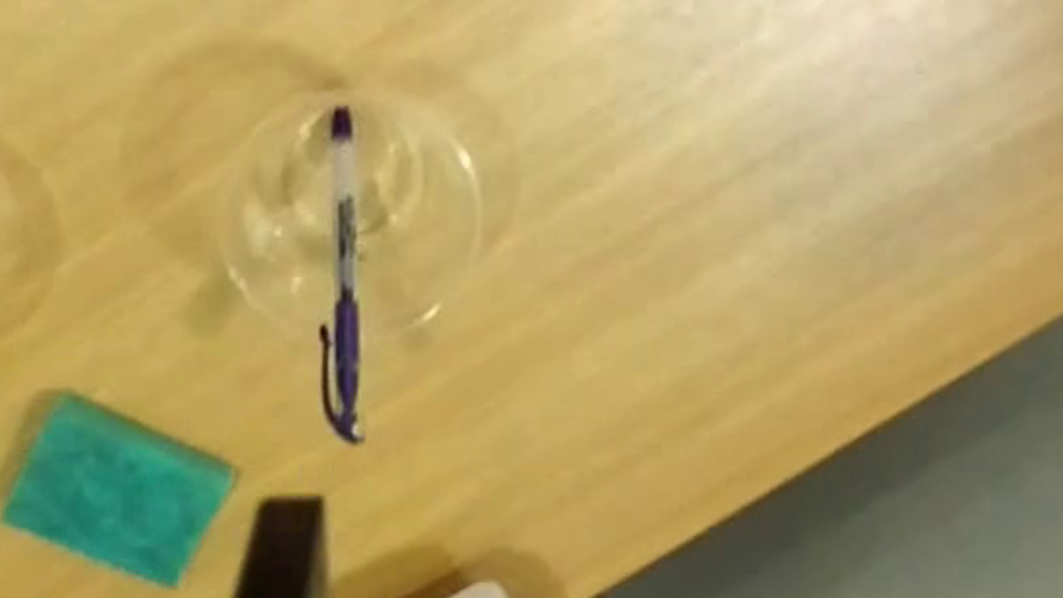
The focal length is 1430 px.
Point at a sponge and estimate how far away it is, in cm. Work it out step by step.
Location: (120, 491)
Edge pixels: (29, 454), (203, 534)
Apparent span = sqrt((203 - 29)^2 + (534 - 454)^2) = 192 px
Physical span ≈ 8.1 cm
Depth = focal length * physical span / apparent span = 1430 * 8.1 / 192 = 60.3 cm
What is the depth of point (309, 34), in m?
0.564
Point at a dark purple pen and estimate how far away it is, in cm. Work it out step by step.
Location: (337, 331)
Edge pixels: (334, 108), (342, 438)
Apparent span = sqrt((342 - 334)^2 + (438 - 108)^2) = 330 px
Physical span ≈ 13.5 cm
Depth = focal length * physical span / apparent span = 1430 * 13.5 / 330 = 58.5 cm
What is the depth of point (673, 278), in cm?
62.4
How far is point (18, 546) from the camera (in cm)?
64.0
